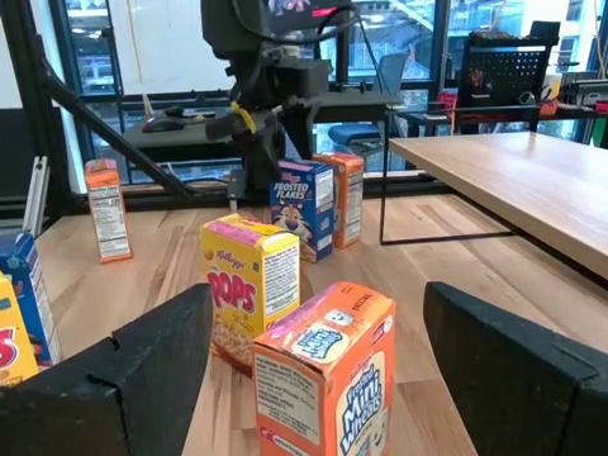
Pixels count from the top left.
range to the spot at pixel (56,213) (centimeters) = 71.0
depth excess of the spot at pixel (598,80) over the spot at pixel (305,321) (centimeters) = 225.4
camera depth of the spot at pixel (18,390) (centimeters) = 4.0
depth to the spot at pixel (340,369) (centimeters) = 18.3
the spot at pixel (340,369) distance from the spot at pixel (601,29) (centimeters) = 436.0
